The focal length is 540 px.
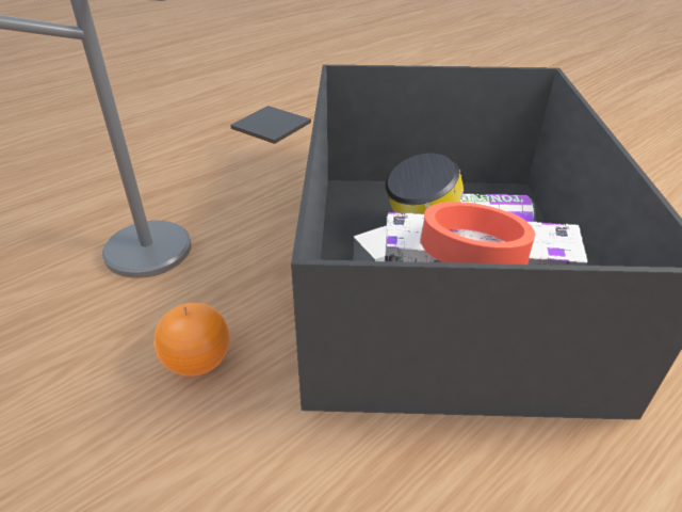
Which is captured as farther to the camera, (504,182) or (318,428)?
(504,182)

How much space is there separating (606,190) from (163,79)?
0.895 metres

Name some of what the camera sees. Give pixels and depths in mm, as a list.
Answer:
- can (423, 184): 598 mm
- tile (271, 124): 924 mm

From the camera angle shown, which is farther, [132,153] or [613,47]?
[613,47]

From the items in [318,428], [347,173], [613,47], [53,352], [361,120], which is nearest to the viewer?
[318,428]

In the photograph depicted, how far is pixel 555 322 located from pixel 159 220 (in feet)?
1.621

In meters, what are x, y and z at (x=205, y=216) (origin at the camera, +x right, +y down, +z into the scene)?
(-0.182, -0.053, 0.721)

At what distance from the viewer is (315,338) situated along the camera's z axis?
0.423 metres

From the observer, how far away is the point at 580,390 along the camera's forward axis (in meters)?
0.454

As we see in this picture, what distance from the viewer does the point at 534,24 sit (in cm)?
142.1

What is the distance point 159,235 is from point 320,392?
1.048 feet

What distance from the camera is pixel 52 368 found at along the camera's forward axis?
519mm

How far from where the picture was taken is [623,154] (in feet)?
1.656

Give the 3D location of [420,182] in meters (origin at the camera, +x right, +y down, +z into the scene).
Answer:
(0.088, -0.081, 0.601)

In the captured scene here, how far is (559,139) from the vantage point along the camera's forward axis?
662 mm

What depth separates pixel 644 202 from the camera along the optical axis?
0.468m

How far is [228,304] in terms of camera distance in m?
0.589

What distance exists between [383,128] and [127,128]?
467 mm
